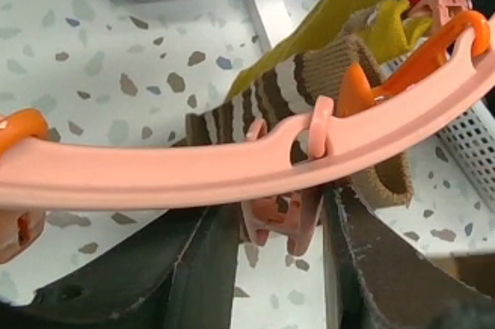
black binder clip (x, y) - not in the image
jaw tip to the pink clip @ x=281, y=218 distance - 0.4in
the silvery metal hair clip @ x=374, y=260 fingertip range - not in frame
